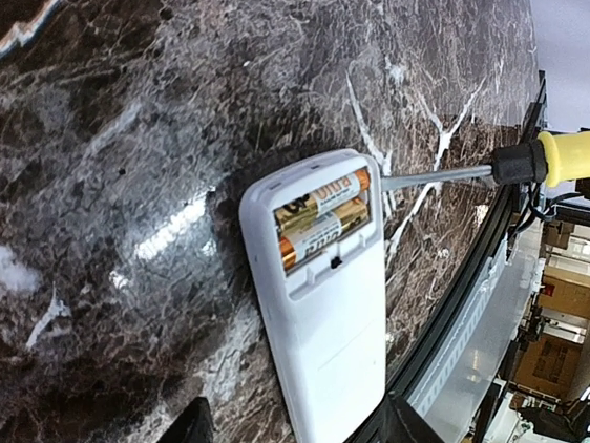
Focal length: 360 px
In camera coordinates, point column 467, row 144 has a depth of 0.231 meters.
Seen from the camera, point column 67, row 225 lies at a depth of 0.071 meters.
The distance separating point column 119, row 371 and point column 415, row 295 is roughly 0.173 meters.
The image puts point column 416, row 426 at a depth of 0.071 meters.
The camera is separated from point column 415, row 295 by 0.209 meters.
